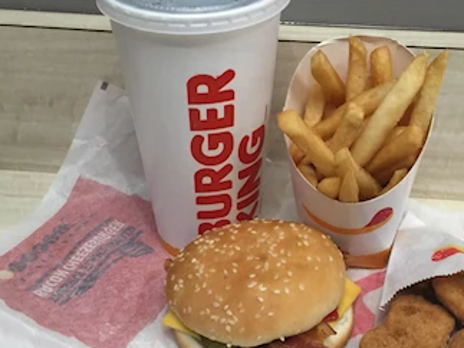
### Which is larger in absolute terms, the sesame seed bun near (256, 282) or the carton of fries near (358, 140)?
The carton of fries.

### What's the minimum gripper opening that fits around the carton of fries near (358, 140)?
0.081 metres.

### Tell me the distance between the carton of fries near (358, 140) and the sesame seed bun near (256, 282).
0.097 metres.

